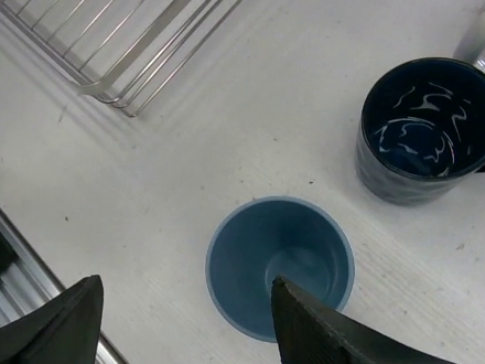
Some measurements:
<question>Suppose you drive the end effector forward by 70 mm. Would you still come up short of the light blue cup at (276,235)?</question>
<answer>Yes.</answer>
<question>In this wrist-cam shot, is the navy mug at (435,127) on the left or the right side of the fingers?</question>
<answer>I'd say right.</answer>
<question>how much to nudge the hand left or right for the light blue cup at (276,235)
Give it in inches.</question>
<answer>Roughly 2.5 in right for the light blue cup at (276,235).</answer>
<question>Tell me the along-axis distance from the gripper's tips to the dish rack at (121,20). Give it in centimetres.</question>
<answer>39.6 cm ahead.</answer>
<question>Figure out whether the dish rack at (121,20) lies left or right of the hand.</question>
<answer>Left.</answer>
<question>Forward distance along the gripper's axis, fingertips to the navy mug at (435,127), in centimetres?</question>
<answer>Close to 20.2 cm.</answer>
